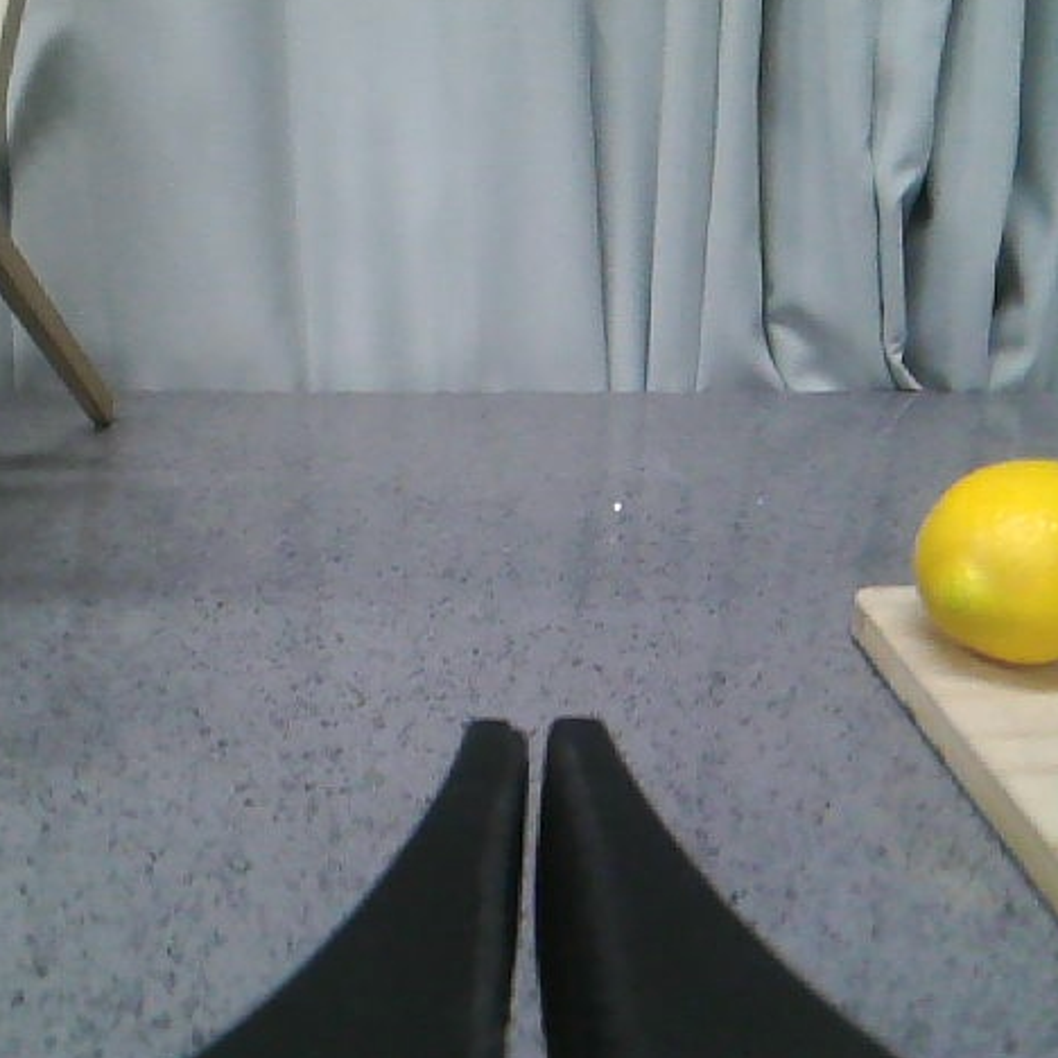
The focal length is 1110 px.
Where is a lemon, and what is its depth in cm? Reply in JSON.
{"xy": [1036, 550], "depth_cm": 33.6}
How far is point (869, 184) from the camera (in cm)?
66.4
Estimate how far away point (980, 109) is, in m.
0.657
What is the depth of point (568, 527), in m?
0.514
